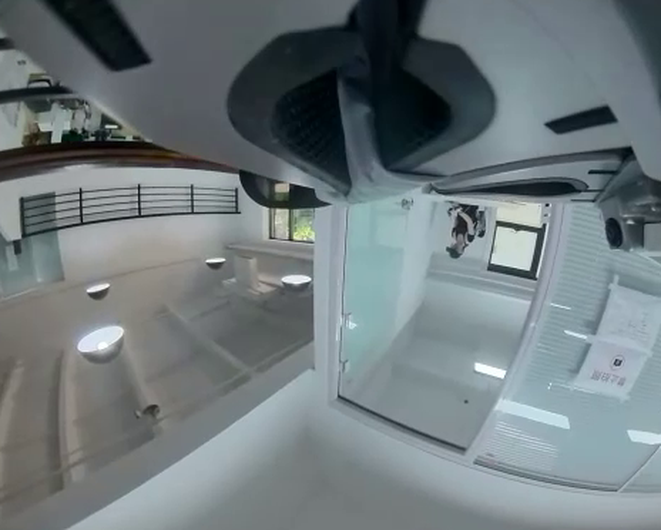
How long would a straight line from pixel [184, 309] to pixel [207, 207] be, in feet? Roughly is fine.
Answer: Looks like 10 feet.
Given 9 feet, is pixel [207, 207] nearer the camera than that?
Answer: no
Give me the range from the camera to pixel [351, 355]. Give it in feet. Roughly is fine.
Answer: Pixel [351, 355] sits about 4 feet away.
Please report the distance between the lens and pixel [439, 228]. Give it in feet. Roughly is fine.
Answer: Approximately 11 feet.
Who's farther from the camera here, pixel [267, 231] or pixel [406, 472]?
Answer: Pixel [267, 231] is the more distant one.
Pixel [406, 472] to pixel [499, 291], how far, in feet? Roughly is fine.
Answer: Looks like 10 feet.
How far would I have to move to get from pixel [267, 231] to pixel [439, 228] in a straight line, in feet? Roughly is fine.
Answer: ~15 feet
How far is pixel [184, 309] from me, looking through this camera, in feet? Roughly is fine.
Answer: About 16 feet from the camera.
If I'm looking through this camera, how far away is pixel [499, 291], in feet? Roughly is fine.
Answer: Approximately 9 feet.
